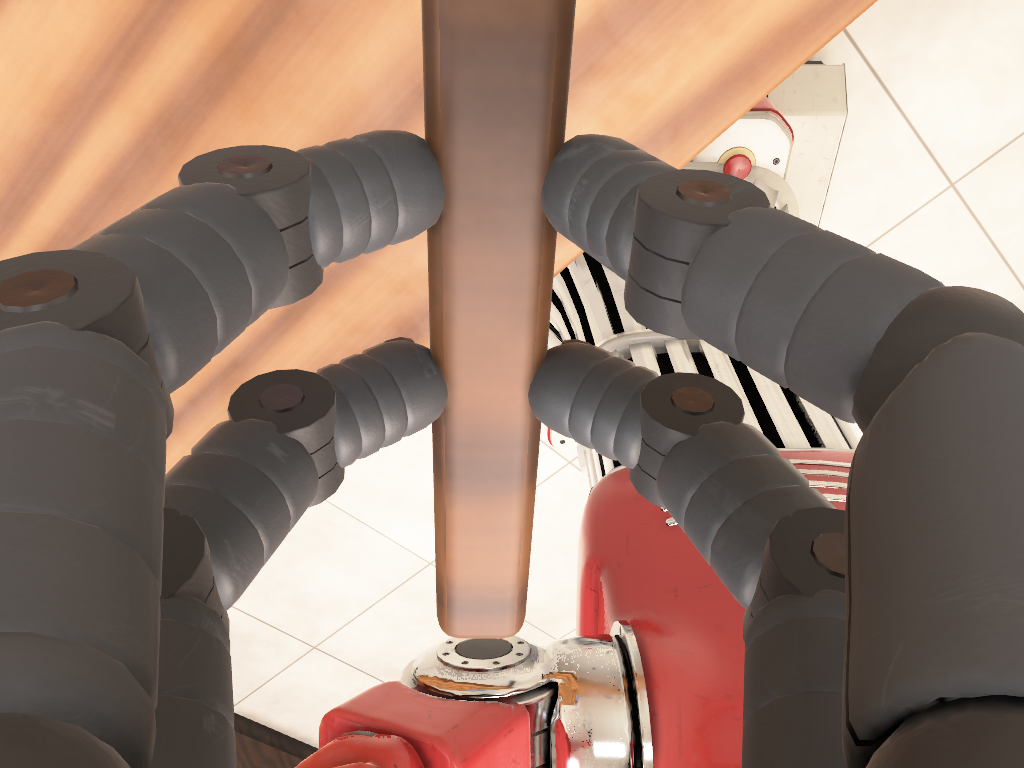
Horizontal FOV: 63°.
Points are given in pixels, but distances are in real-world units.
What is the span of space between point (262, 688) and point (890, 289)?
2170 mm

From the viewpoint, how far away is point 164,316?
0.275ft

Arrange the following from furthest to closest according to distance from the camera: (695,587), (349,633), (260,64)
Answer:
(349,633) > (695,587) > (260,64)

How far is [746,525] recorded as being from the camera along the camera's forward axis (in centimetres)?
11.0

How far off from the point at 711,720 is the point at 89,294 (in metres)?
0.461

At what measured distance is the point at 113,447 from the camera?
0.065m

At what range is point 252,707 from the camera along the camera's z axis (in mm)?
2062

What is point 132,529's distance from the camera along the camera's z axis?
61mm

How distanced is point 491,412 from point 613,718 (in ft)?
1.237

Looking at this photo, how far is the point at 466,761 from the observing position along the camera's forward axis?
41.3 centimetres

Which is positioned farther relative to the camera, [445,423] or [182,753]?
[445,423]

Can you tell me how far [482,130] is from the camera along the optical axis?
113 mm

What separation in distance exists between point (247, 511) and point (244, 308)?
0.100 feet

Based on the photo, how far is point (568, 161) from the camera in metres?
0.114

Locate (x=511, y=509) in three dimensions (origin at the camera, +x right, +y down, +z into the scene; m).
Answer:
(0.000, 0.024, 0.159)

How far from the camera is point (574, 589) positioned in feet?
6.023

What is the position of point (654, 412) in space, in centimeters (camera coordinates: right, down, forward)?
(2.2, 0.4, 12.6)

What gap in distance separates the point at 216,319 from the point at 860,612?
69 mm

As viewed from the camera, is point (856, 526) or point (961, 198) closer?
point (856, 526)

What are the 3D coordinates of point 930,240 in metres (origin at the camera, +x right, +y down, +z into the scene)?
(0.677, -0.232, 1.339)

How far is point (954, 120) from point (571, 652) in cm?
109.4

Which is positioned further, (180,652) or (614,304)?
(614,304)

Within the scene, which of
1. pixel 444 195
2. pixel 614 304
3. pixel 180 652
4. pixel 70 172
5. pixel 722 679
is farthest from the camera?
pixel 614 304
